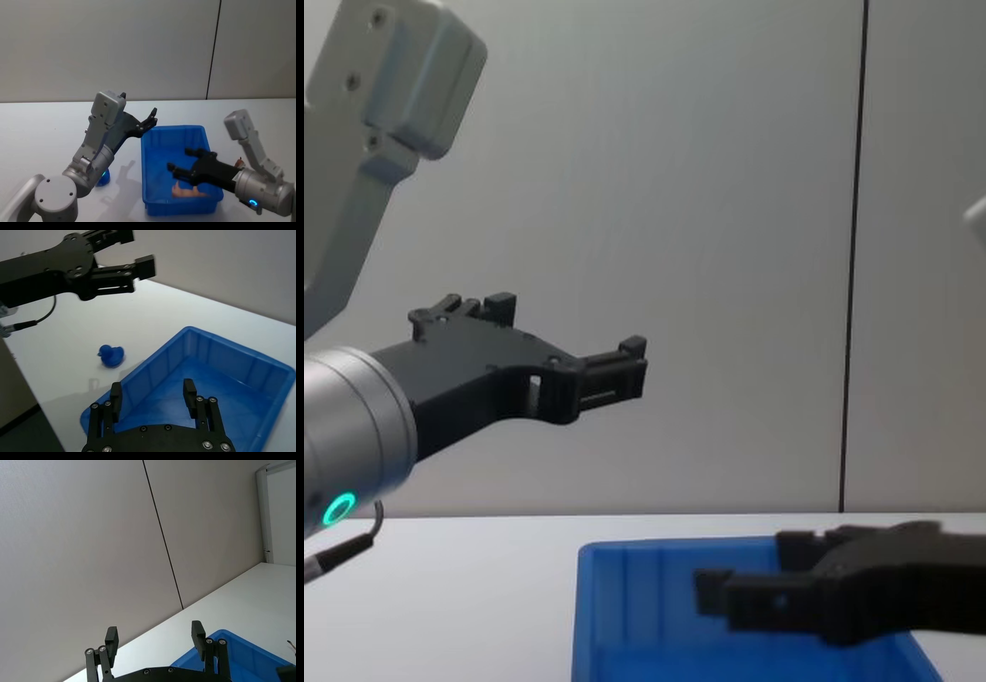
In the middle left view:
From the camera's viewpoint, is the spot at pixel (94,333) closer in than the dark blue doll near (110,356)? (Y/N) N.
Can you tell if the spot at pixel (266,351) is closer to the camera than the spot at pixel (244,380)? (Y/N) N.
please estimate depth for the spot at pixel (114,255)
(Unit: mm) 778 mm.
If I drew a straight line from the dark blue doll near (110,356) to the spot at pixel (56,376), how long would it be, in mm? 124 mm.
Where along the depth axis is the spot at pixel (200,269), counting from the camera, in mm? 523 mm.
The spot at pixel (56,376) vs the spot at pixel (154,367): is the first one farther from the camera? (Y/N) Y.
